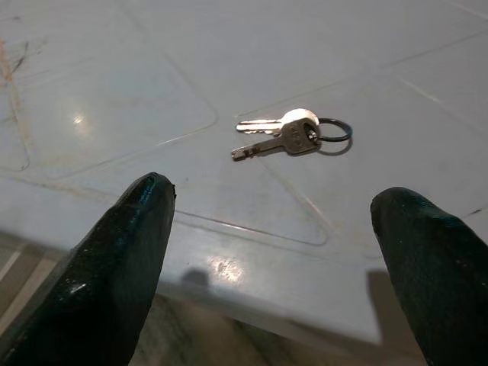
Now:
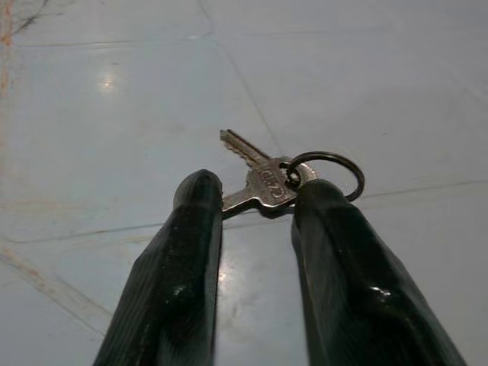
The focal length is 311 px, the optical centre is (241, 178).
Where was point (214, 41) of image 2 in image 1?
[150, 43]
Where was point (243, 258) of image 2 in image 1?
[187, 155]
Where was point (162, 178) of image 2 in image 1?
[132, 129]
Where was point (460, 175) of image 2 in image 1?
[317, 84]
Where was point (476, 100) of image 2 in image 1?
[332, 38]
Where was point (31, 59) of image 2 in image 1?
[29, 85]
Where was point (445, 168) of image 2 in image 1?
[307, 83]
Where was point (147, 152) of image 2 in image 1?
[120, 118]
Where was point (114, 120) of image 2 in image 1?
[95, 106]
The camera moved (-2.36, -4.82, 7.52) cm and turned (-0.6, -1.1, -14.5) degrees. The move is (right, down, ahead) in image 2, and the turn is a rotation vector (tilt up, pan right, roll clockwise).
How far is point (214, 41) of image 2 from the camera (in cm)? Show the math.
Same point in image 1: (150, 43)
Lens distortion: small
Corrected for the turn = (150, 43) rotated by (0.6, 1.1, 14.5) degrees = (193, 22)
Shift in x = 193 − 214 = -21 px
Pixels from centre = 193 − 241 = -48 px
Depth = (focal length × move right − pixels from centre × move ahead) ÷ shift = (311 × (-2.36) − (-48) × 7.52) ÷ (-21) = (-733.96 − (-360.96)) ÷ (-21) = -373 ÷ (-21) = 17.8 cm
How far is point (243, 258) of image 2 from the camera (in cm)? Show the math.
Same point in image 1: (187, 155)
Lens distortion: small
Corrected for the turn = (187, 155) rotated by (0.6, 1.1, 14.5) degrees = (201, 140)
Shift in y = 140 − 258 = -118 px
Pixels from centre = 140 − 178 = -38 px
Depth = (focal length × move down − pixels from centre × move ahead) ÷ shift = (311 × (-4.82) − (-38) × 7.52) ÷ (-118) = (-1499.02 − (-285.76)) ÷ (-118) = -1213.26 ÷ (-118) = 10.3 cm
